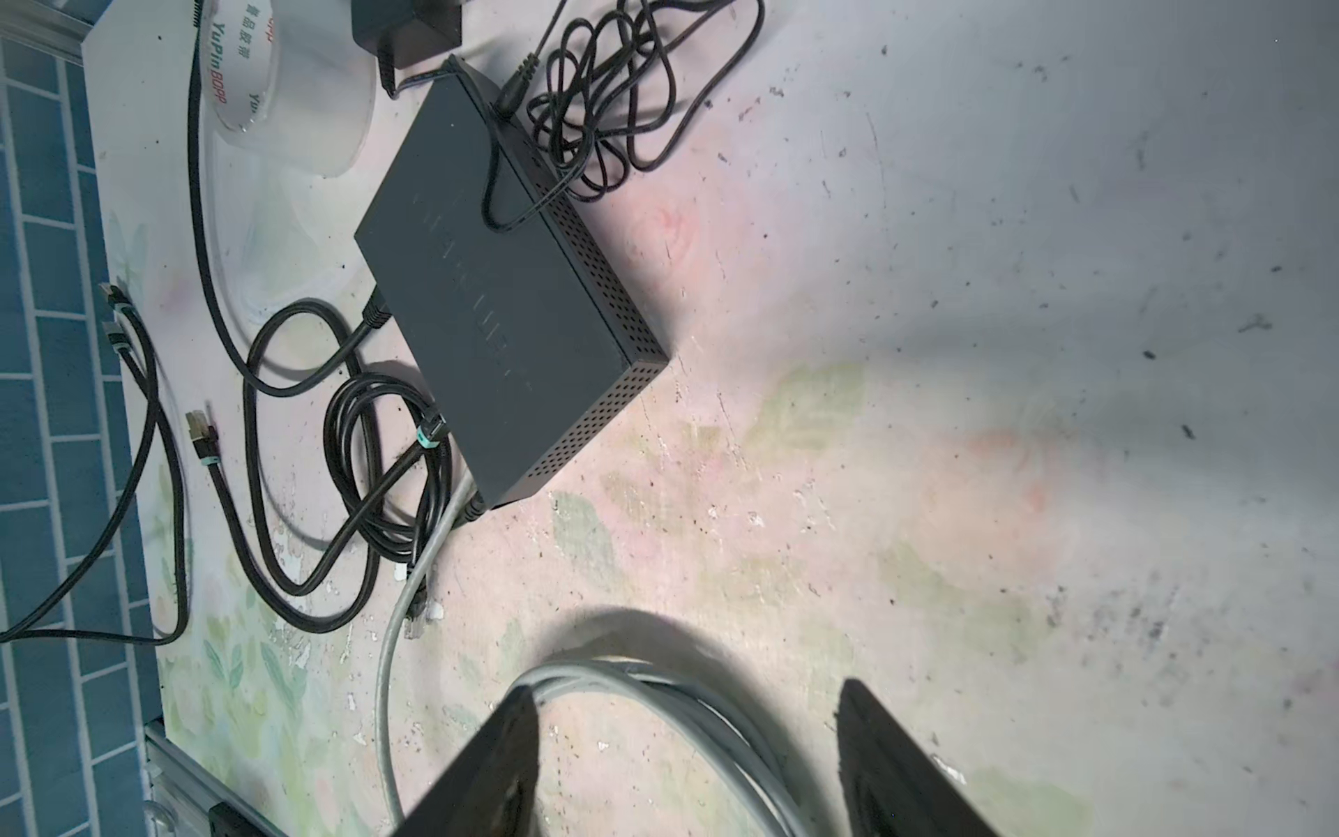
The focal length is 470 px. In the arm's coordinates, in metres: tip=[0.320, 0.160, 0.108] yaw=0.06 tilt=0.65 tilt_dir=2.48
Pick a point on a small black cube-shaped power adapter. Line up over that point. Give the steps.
Small black cube-shaped power adapter: at (411, 30)
Spot straight below the gripper: (799, 569)
Offset right in the picture ≈ -0.180 m
Offset up in the picture ≈ 0.224 m
Picture right, in the arm's axes = (cos(yaw), sin(yaw)) = (cos(0.06), sin(0.06)) = (0.998, 0.060)
Picture up, in the arm's axes = (-sin(yaw), cos(yaw)) = (-0.060, 0.998)
Move = offset right * picture right + offset up * picture up = -0.180 * (0.998, 0.060) + 0.224 * (-0.060, 0.998) = (-0.193, 0.213) m
Goal = tip + move = (0.320, 0.160) + (-0.193, 0.213) = (0.127, 0.373) m
Distance to move = sqrt((-0.193)^2 + 0.213^2) = 0.287 m
Lined up before moving (within 0.02 m)? 0.287 >= 0.02, so no
